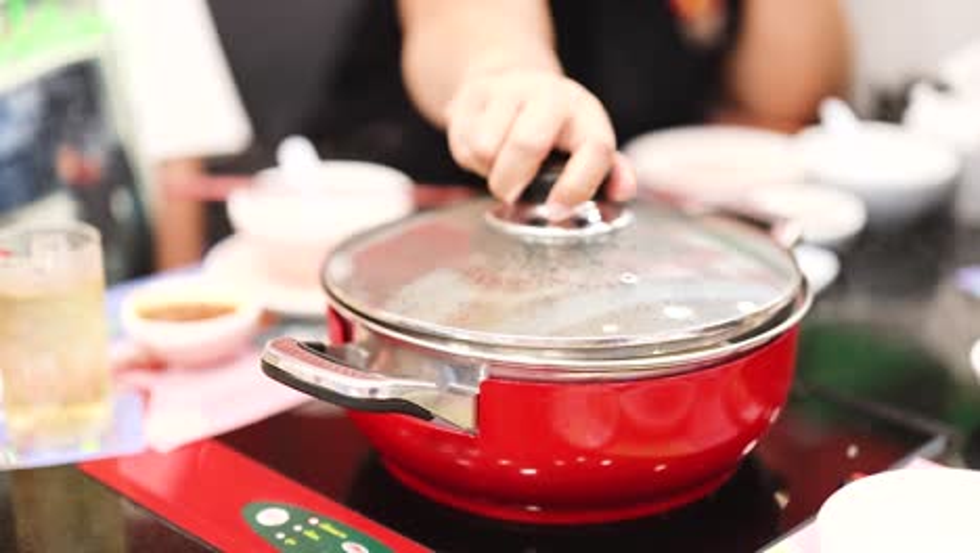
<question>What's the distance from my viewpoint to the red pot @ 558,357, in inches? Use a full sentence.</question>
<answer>Along the camera's viewing axis, the red pot @ 558,357 is 38 inches out.</answer>
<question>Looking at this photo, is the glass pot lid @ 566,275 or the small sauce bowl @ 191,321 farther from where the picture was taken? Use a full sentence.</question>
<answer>Of the glass pot lid @ 566,275 and the small sauce bowl @ 191,321, the camera is farther from the small sauce bowl.</answer>
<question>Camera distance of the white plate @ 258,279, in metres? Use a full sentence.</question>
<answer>The estimated depth of the white plate @ 258,279 from the camera is 1.31 metres.</answer>
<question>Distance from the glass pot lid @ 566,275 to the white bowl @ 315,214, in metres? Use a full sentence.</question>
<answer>The segment joining the white bowl @ 315,214 and the glass pot lid @ 566,275 has a length of 0.35 metres.</answer>
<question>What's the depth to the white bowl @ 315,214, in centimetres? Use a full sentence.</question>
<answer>Measured from the camera, the white bowl @ 315,214 is 134 centimetres away.</answer>
